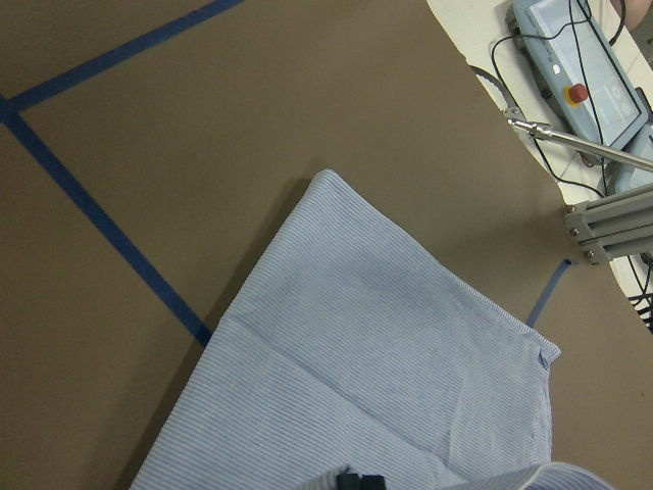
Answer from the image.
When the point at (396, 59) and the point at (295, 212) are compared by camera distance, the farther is the point at (396, 59).
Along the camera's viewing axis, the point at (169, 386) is 29.2 cm out.
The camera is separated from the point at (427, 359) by 39.7 cm.
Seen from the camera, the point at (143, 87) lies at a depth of 32.7 cm.
